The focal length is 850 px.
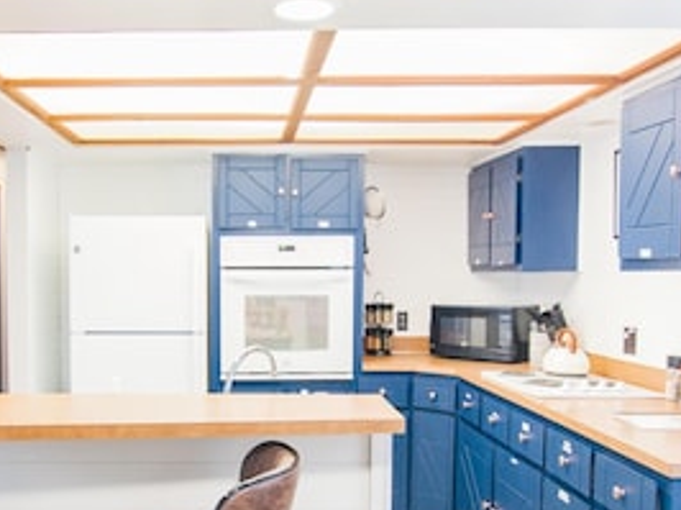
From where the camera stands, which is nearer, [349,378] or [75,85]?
[75,85]

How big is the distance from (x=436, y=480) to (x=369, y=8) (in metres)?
2.90

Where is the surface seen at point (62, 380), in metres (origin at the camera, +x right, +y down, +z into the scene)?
(-1.77, 0.80, 5.21)

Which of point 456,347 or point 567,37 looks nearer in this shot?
point 567,37

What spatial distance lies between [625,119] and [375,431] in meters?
1.93

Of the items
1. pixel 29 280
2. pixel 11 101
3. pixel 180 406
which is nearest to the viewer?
pixel 180 406

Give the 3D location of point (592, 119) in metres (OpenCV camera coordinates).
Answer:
(1.08, -0.57, 4.03)

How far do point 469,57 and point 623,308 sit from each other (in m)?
1.71

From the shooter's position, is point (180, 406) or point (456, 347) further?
point (456, 347)

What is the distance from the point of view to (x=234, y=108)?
375 centimetres

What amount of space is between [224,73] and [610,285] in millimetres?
2237

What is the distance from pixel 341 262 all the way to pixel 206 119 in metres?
1.18

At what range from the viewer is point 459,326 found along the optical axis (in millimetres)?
5055

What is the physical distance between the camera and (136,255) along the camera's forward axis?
14.9ft

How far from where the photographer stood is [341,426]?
2.02m

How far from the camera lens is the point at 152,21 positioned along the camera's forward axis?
2367 millimetres

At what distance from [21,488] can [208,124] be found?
238 centimetres

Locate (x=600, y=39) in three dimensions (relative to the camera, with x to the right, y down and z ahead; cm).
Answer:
(79, -65, 290)

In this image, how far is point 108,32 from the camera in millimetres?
2460

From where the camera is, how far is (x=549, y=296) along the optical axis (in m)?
5.05

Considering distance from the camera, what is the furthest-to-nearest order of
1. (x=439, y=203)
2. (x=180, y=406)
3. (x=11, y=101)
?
1. (x=439, y=203)
2. (x=11, y=101)
3. (x=180, y=406)

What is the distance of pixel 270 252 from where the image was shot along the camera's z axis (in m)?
4.70

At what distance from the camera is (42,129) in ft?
13.0
